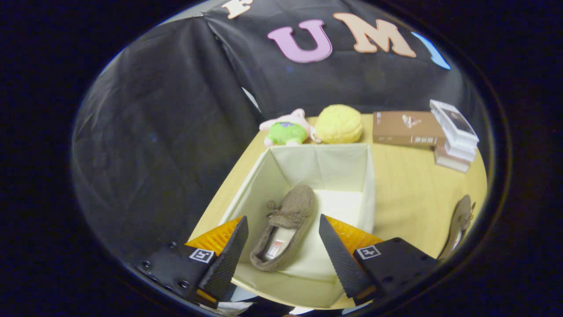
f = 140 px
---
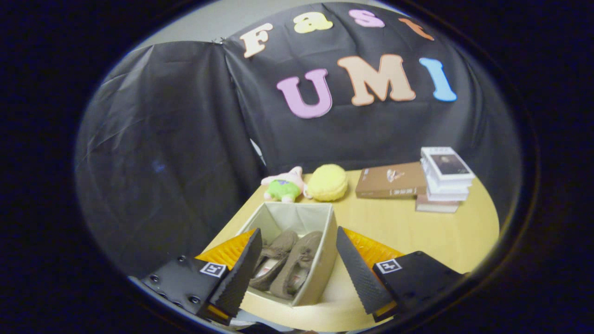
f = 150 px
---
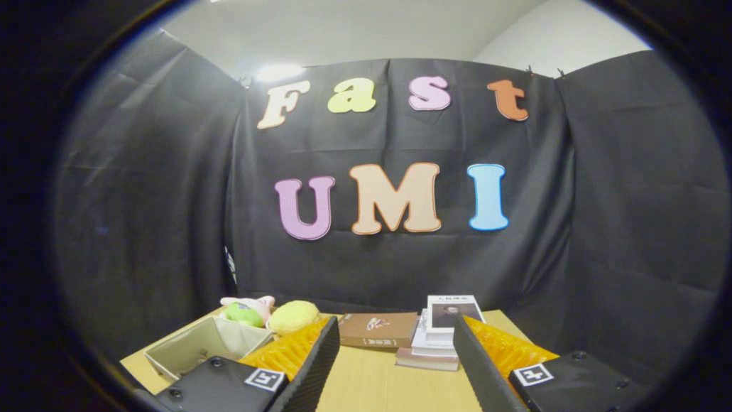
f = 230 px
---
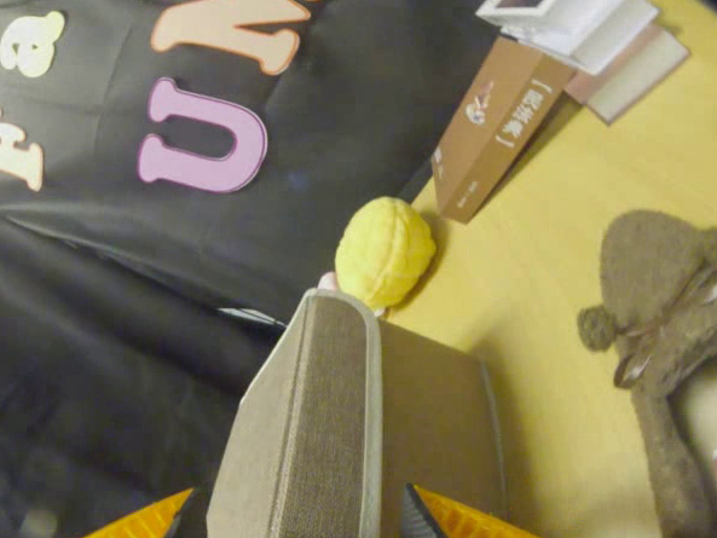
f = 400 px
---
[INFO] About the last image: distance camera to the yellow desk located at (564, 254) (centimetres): 31.5
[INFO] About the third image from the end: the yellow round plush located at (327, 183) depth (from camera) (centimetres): 54.7
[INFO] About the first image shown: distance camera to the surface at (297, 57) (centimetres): 54.4
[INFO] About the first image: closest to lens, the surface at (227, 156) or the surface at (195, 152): surface at (195, 152)
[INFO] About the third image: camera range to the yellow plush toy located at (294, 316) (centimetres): 61.8
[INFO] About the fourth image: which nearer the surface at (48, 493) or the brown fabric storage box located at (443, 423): brown fabric storage box located at (443, 423)
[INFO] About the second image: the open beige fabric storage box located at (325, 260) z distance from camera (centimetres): 24.5
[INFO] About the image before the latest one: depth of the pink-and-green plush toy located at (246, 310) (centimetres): 63.5
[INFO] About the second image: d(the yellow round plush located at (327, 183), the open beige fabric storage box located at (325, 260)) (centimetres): 34.0
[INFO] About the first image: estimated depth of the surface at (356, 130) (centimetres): 37.7
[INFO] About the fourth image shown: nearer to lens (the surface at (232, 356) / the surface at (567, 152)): surface at (567, 152)
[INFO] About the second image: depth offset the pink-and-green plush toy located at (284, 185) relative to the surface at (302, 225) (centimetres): 21.5
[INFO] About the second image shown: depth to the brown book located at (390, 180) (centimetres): 49.3
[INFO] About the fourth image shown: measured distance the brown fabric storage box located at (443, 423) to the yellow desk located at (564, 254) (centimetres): 19.6
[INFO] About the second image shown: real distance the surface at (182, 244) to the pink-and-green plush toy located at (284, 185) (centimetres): 58.1
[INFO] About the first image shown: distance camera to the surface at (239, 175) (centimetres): 52.2
